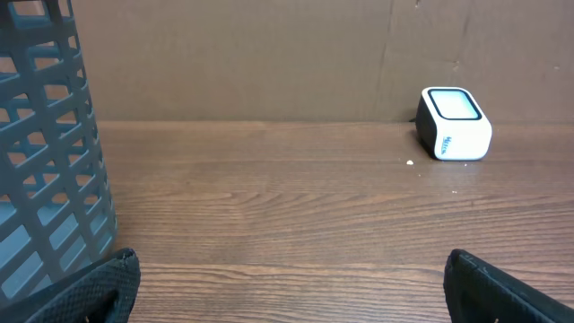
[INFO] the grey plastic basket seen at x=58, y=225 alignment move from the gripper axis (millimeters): 158 left, 55 down
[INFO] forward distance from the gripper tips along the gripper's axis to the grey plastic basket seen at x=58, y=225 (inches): 3.5
